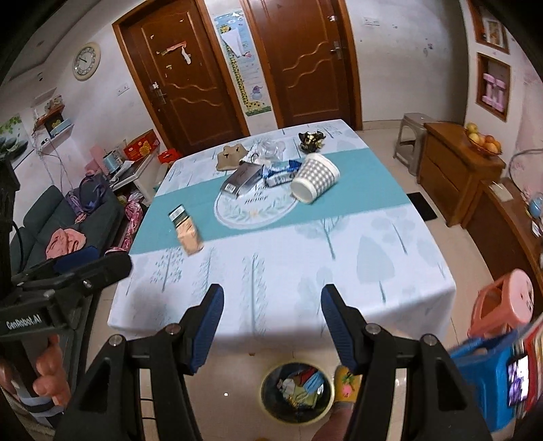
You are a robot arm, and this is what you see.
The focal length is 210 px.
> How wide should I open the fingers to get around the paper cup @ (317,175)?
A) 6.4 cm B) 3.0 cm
A
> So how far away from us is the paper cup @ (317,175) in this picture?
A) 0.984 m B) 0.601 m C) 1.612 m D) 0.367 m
D
